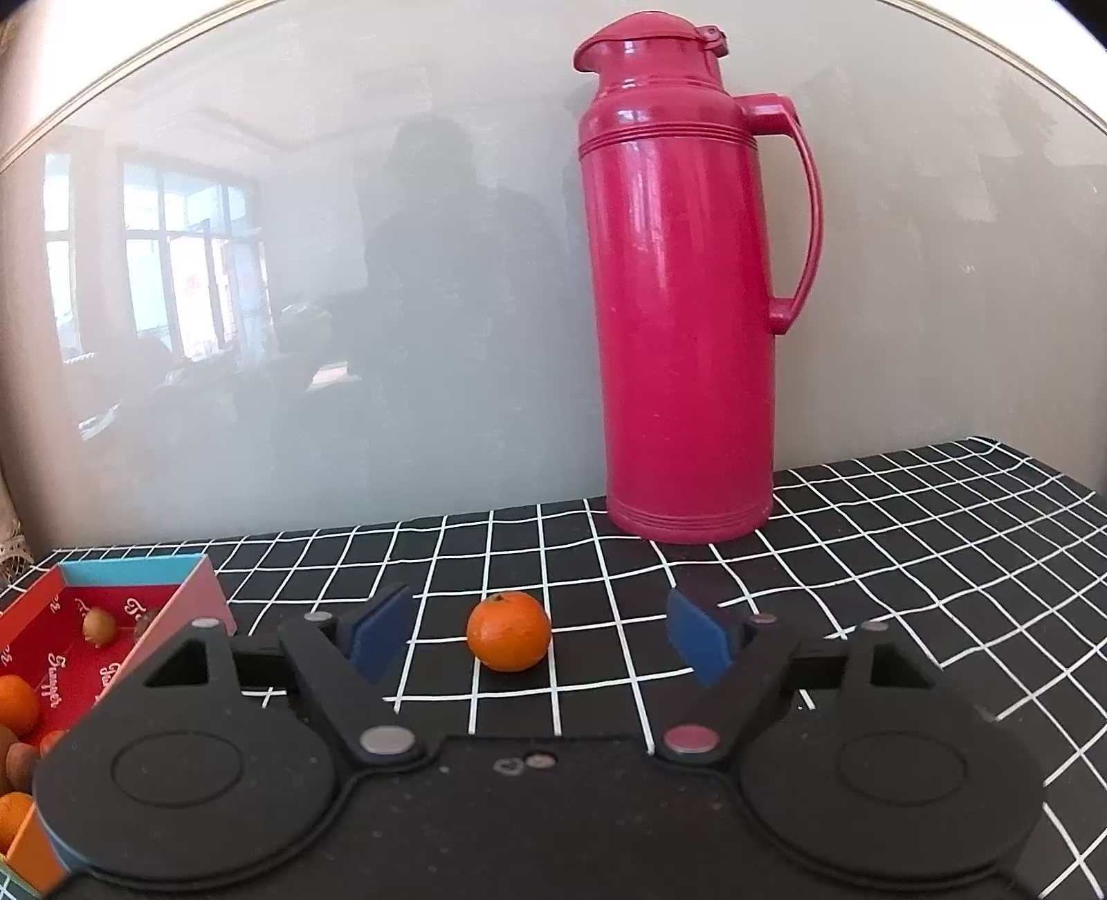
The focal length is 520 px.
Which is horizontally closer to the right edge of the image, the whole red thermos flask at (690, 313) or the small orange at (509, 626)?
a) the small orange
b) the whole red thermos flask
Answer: b) the whole red thermos flask
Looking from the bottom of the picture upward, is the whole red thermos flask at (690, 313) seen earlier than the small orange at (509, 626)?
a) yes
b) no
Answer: b) no
